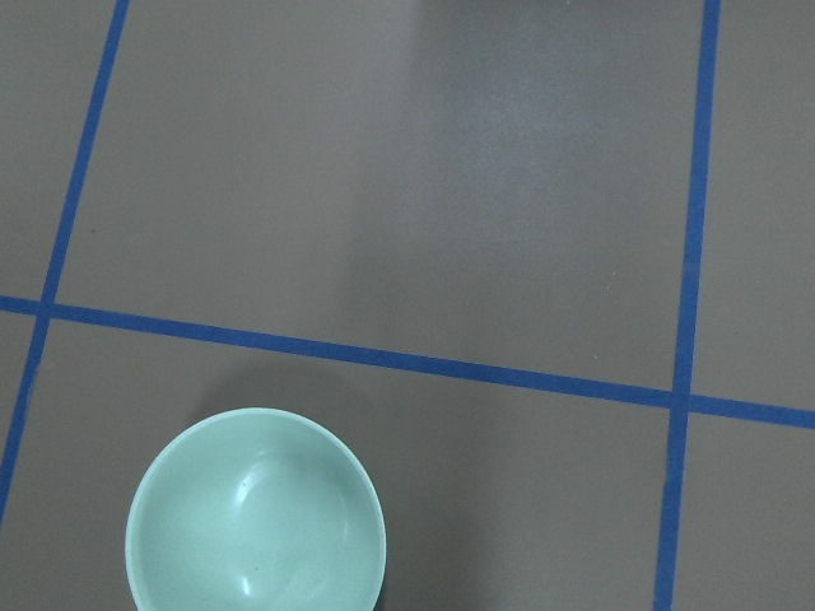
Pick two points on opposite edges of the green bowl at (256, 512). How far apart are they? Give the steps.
Physical span ~ 13.0 cm
Edges: (130, 509), (380, 509)
Span in the image = 380 - 130 = 250 px
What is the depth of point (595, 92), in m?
0.366
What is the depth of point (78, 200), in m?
0.393
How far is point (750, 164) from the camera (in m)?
0.350
